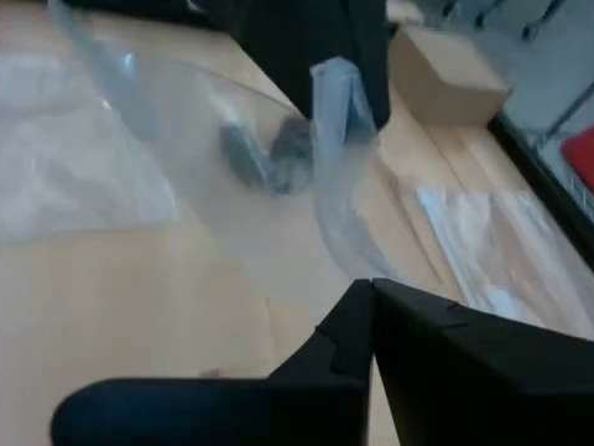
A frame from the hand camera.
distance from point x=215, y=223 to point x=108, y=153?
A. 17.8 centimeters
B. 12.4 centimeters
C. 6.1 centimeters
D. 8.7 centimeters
D. 8.7 centimeters
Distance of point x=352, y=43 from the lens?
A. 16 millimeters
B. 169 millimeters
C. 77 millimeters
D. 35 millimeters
C. 77 millimeters
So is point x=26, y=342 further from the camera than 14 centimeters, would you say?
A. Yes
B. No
A. Yes
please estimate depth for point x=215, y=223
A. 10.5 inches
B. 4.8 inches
A. 10.5 inches
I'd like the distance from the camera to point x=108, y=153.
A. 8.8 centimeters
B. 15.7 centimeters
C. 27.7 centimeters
C. 27.7 centimeters
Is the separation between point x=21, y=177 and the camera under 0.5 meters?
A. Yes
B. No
A. Yes
